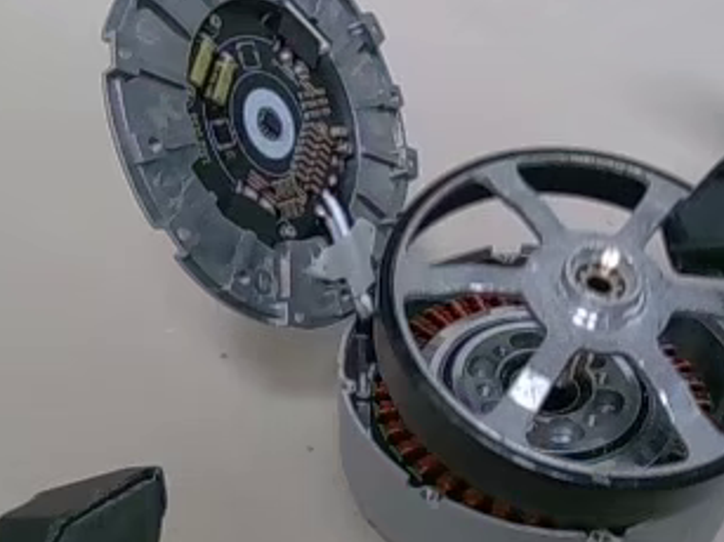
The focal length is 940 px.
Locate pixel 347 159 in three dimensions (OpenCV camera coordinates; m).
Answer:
(-0.003, -0.024, 0.209)

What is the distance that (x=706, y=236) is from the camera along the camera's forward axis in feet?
0.561

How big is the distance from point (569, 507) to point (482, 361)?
36mm

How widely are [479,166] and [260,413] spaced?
0.070 metres

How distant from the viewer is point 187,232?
0.166 metres

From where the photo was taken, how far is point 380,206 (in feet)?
0.688

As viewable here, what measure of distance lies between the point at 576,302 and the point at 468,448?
0.035 m

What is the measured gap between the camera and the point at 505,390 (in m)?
0.167

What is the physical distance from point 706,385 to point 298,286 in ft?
0.262

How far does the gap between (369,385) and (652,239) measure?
0.206 ft

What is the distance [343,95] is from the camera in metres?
0.211

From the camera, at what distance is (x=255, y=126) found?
19.1 centimetres

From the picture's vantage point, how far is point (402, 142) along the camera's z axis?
220 mm

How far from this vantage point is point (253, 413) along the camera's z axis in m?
0.202

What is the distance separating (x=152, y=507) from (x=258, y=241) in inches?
3.39

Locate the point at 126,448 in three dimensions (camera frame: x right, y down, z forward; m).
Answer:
(-0.048, 0.037, 0.190)

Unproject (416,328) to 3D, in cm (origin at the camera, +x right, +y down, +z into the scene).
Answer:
(1.0, 1.1, 17.6)

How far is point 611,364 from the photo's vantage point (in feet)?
0.550
